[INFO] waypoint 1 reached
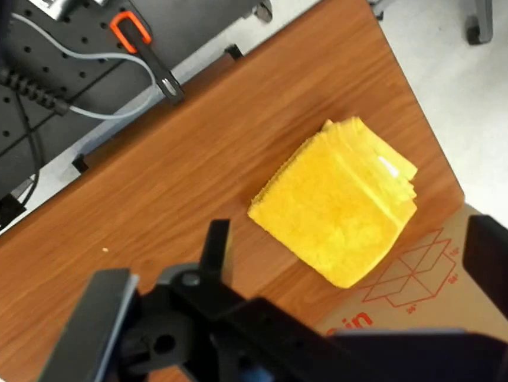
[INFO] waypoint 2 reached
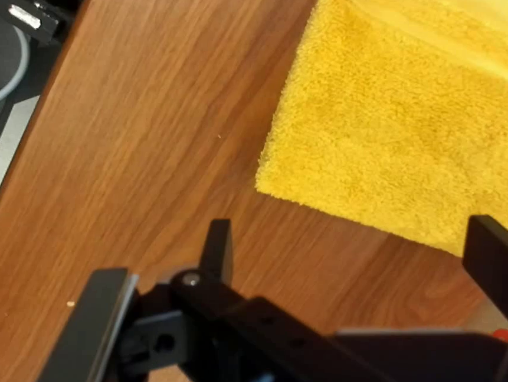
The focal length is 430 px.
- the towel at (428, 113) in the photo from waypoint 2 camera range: 26.8 cm
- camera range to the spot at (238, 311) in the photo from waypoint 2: 9.4 cm
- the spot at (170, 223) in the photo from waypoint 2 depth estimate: 30.5 cm
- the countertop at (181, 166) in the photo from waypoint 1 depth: 49.9 cm
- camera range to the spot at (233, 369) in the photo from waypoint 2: 9.7 cm
